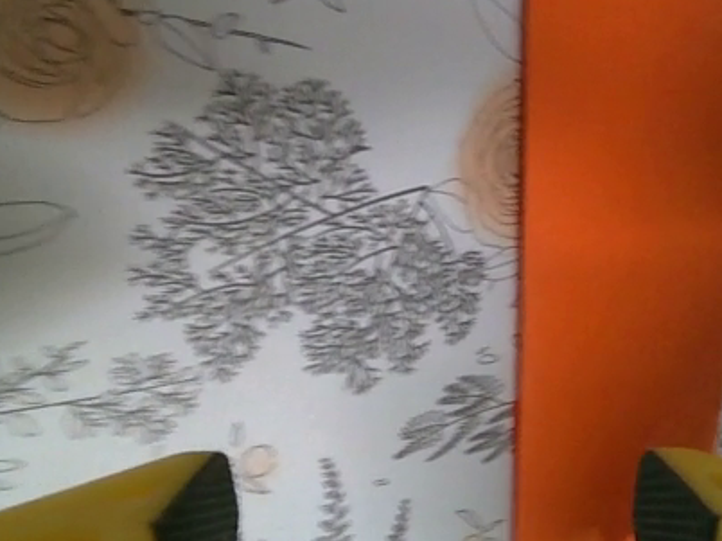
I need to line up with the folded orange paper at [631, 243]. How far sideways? 5.7 centimetres right.
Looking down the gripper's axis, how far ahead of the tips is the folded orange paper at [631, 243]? 10.7 centimetres.
